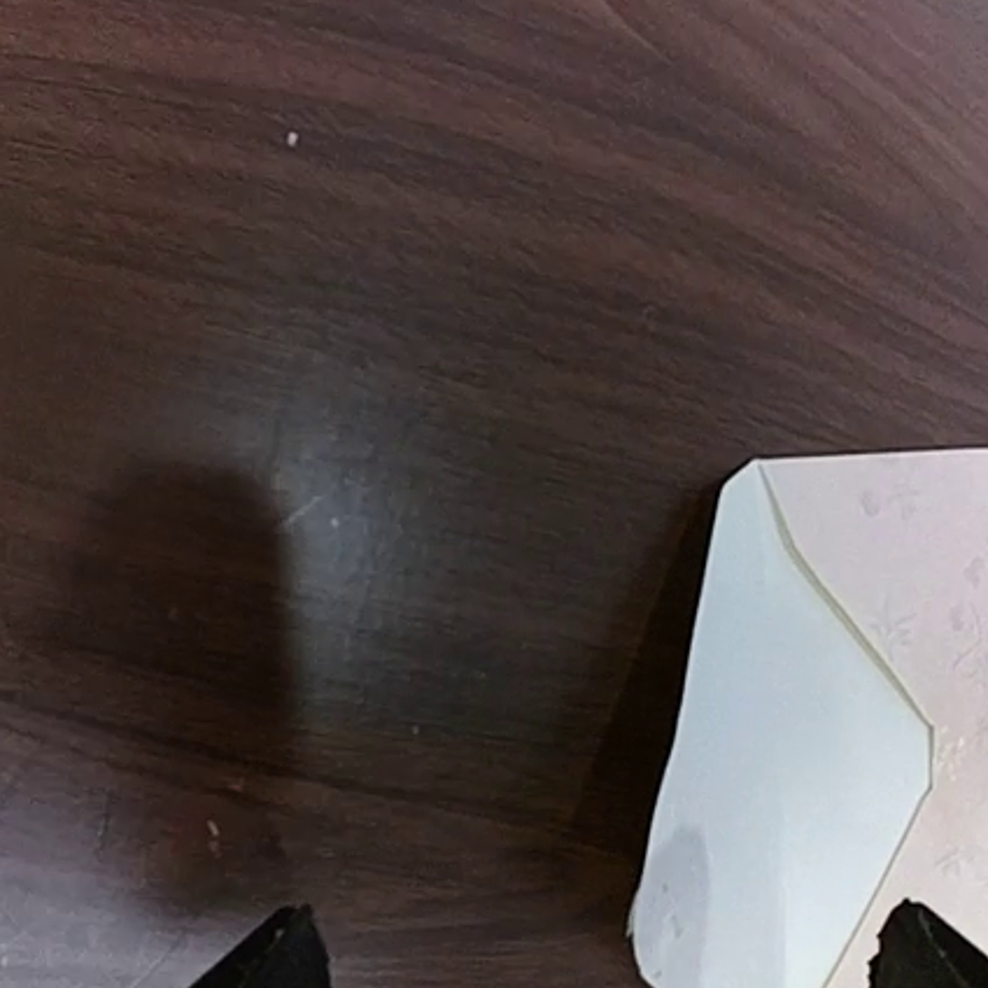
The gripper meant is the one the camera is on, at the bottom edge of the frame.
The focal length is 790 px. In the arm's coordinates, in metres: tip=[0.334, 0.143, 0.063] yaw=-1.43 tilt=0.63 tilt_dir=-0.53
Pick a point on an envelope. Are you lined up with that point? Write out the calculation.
Envelope: at (861, 763)
Where the gripper would land if lowered straight down: (481, 844)
Offset right in the image ≈ 0.097 m
Offset up in the image ≈ 0.004 m
Image right, in the arm's axes = (cos(yaw), sin(yaw)) = (cos(-1.43), sin(-1.43)) = (0.140, -0.990)
Image up, in the arm's axes = (-sin(yaw), cos(yaw)) = (0.990, 0.140)
Move = offset right · image right + offset up · image up = 0.097 · (0.140, -0.990) + 0.004 · (0.990, 0.140) = (0.018, -0.095) m
New position = tip + move = (0.334, 0.143) + (0.018, -0.095) = (0.352, 0.048) m
Distance to move = √(0.018² + (-0.095)²) = 0.097 m
Lined up (within 0.02 m)? 0.097 ≥ 0.02, so no
